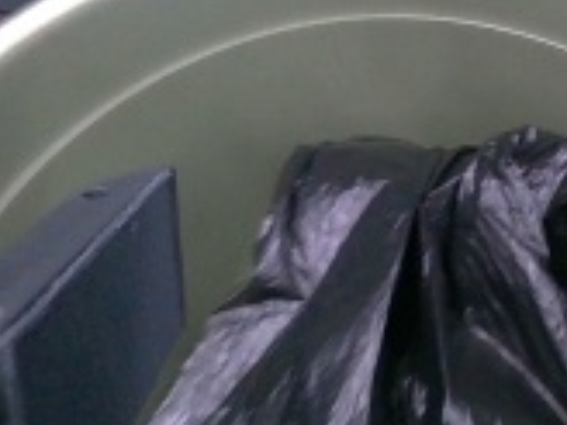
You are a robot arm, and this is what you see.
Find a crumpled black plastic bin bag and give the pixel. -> (426,371)
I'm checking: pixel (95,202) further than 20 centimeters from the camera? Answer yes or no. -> no
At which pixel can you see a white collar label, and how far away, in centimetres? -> I can't find the white collar label in this picture.
